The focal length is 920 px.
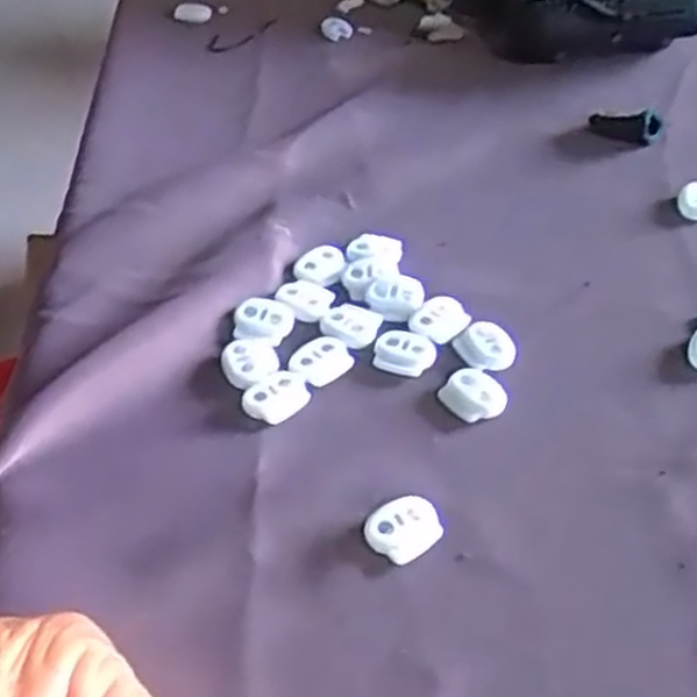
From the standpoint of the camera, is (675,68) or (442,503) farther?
(675,68)

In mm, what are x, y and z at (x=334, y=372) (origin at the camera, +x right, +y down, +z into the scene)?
(-5, 9, 335)

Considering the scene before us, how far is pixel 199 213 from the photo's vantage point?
16.01 inches

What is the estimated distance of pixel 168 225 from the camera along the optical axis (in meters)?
0.404

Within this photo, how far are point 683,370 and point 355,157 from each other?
18.5 centimetres

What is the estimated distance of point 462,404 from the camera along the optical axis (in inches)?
12.48

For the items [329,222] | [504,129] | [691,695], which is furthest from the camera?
[504,129]

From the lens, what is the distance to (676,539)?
0.276 metres

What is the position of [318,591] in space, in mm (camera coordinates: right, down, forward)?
(-9, 71, 274)

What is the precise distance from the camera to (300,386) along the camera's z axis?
1.081 ft

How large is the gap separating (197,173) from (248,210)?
0.115ft

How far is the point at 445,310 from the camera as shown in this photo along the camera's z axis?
350 mm

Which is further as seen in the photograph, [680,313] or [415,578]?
[680,313]

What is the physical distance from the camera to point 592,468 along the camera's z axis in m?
0.294

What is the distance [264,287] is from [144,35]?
0.275m

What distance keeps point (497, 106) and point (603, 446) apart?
0.741 ft

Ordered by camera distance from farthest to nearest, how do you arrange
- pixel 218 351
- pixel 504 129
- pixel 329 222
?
pixel 504 129, pixel 329 222, pixel 218 351

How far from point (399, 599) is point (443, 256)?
0.157 m

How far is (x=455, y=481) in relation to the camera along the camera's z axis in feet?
0.977

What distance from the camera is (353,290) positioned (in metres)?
0.364

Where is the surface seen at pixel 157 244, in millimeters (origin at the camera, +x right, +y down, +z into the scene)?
(-82, -44, 396)

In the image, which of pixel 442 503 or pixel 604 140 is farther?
pixel 604 140

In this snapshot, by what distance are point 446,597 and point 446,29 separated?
0.355 metres
